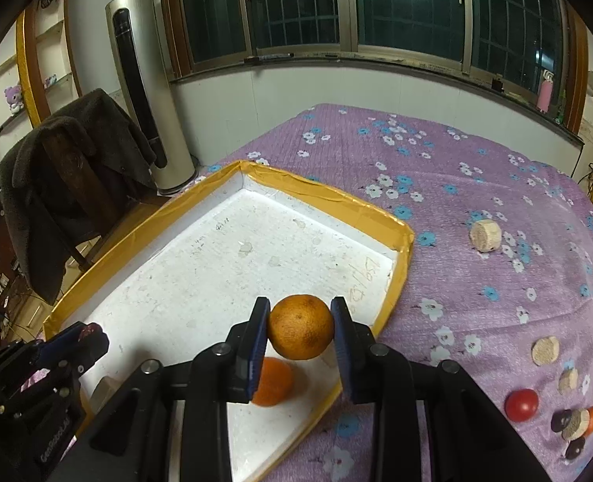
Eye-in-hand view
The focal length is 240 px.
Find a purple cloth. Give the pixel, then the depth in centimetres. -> <477, 174>, 31.3 cm
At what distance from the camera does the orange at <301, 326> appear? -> About 9.5 cm from the camera.
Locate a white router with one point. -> I don't see the white router anywhere in the frame.
